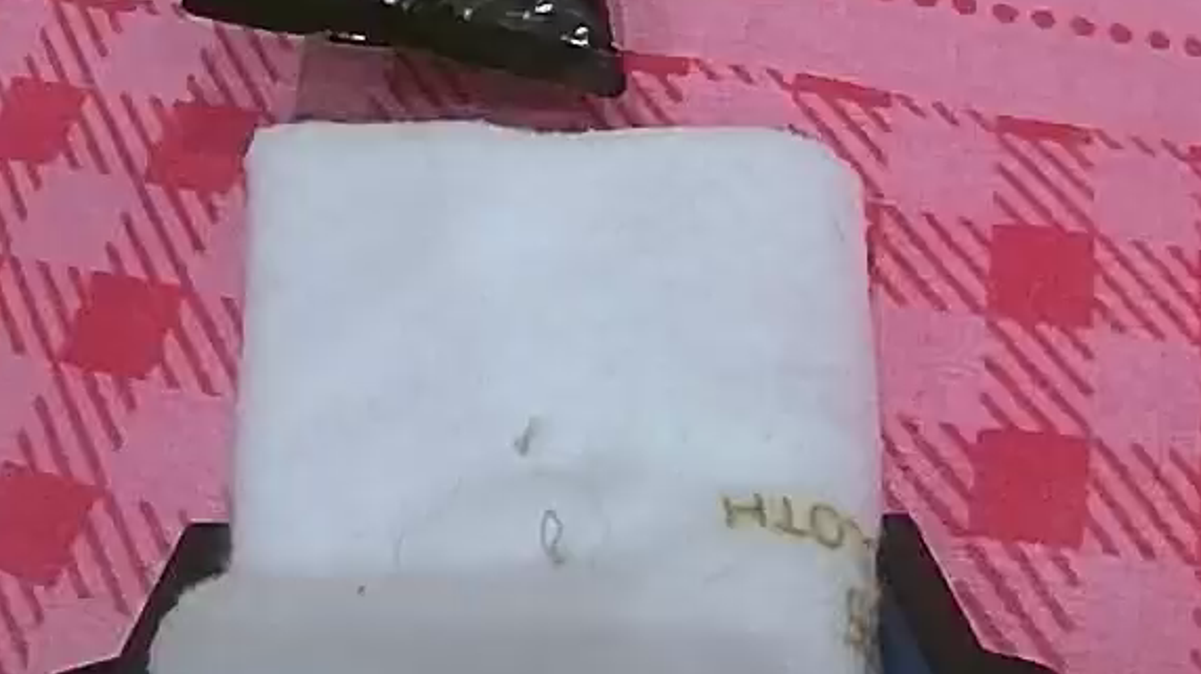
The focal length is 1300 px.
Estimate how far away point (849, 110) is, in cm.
15.3
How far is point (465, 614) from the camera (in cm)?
9.0
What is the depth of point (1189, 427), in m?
0.125
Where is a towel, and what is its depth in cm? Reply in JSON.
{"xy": [530, 658], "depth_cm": 8.8}
